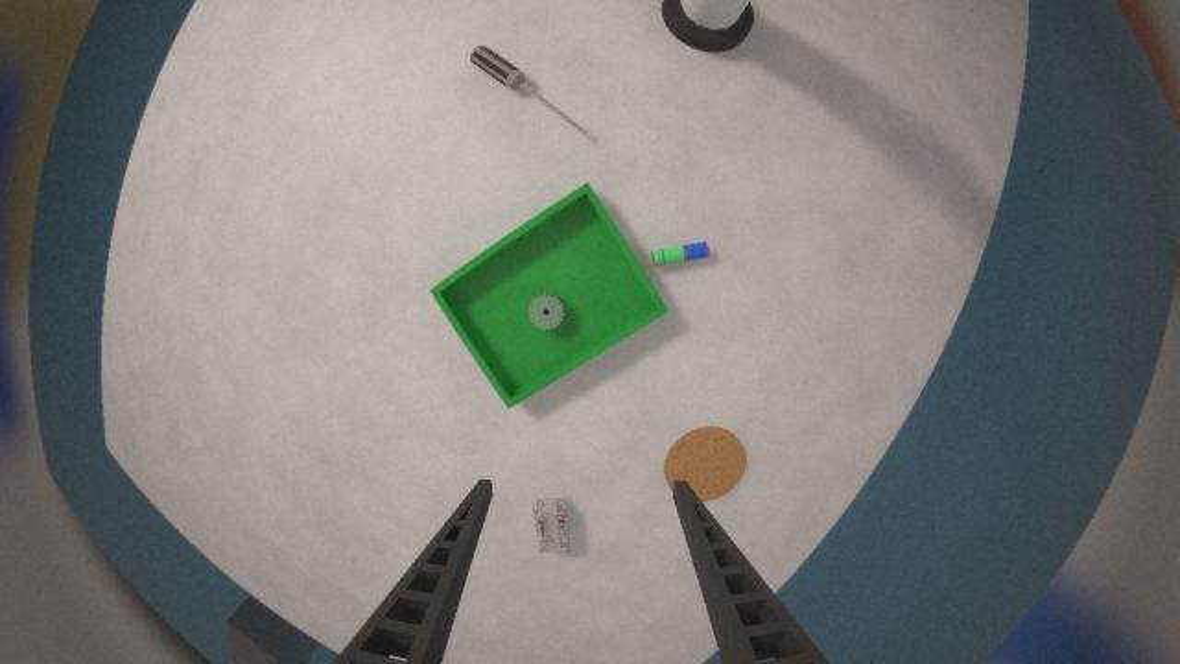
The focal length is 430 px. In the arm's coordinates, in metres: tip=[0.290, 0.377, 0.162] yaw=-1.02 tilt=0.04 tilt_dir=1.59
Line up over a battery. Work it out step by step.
Battery: at (681, 253)
Spot straight below the gripper: (593, 336)
Gap right in the picture ≈ 0.076 m
Gap up in the picture ≈ 0.078 m
Picture right, in the arm's axes = (cos(yaw), sin(yaw)) = (cos(-1.02), sin(-1.02)) = (0.523, -0.852)
Picture up, in the arm's axes = (-sin(yaw), cos(yaw)) = (0.852, 0.523)
Move = gap right × picture right + gap up × picture up = 0.076 × (0.523, -0.852) + 0.078 × (0.852, 0.523) = (0.106, -0.024) m
Target = tip + move = (0.290, 0.377) + (0.106, -0.024) = (0.396, 0.353) m
Length of the move = √(0.106² + (-0.024)²) = 0.109 m
Already lined up (within 0.02 m)? 0.109 ≥ 0.02, so no
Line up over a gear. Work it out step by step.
Gear: at (544, 316)
Spot straight below the gripper: (593, 336)
Gap right in the picture ≈ -0.042 m
Gap up in the picture ≈ 0.021 m
Picture right, in the arm's axes = (cos(yaw), sin(yaw)) = (cos(-1.02), sin(-1.02)) = (0.523, -0.852)
Picture up, in the arm's axes = (-sin(yaw), cos(yaw)) = (0.852, 0.523)
Move = gap right × picture right + gap up × picture up = -0.042 × (0.523, -0.852) + 0.021 × (0.852, 0.523) = (-0.004, 0.047) m
Target = tip + move = (0.290, 0.377) + (-0.004, 0.047) = (0.286, 0.424) m
Length of the move = √((-0.004)² + 0.047²) = 0.047 m
Already lined up (within 0.02 m)? 0.047 ≥ 0.02, so no
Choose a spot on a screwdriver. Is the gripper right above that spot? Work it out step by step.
Screwdriver: at (511, 78)
Spot straight below the gripper: (593, 336)
Gap right in the picture ≈ -0.076 m
Gap up in the picture ≈ 0.238 m
Picture right, in the arm's axes = (cos(yaw), sin(yaw)) = (cos(-1.02), sin(-1.02)) = (0.523, -0.852)
Picture up, in the arm's axes = (-sin(yaw), cos(yaw)) = (0.852, 0.523)
Move = gap right × picture right + gap up × picture up = -0.076 × (0.523, -0.852) + 0.238 × (0.852, 0.523) = (0.163, 0.189) m
Target = tip + move = (0.290, 0.377) + (0.163, 0.189) = (0.453, 0.566) m
Length of the move = √(0.163² + 0.189²) = 0.250 m
Lined up (within 0.02 m)? 0.250 ≥ 0.02, so no
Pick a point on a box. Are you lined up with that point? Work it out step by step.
Box: at (554, 524)
Spot straight below the gripper: (593, 336)
Gap right in the picture ≈ -0.038 m
Gap up in the picture ≈ -0.193 m
Picture right, in the arm's axes = (cos(yaw), sin(yaw)) = (cos(-1.02), sin(-1.02)) = (0.523, -0.852)
Picture up, in the arm's axes = (-sin(yaw), cos(yaw)) = (0.852, 0.523)
Move = gap right × picture right + gap up × picture up = -0.038 × (0.523, -0.852) + (-0.193) × (0.852, 0.523) = (-0.184, -0.069) m
Target = tip + move = (0.290, 0.377) + (-0.184, -0.069) = (0.106, 0.308) m
Length of the move = √((-0.184)² + (-0.069)²) = 0.197 m
Lined up (within 0.02 m)? 0.197 ≥ 0.02, so no
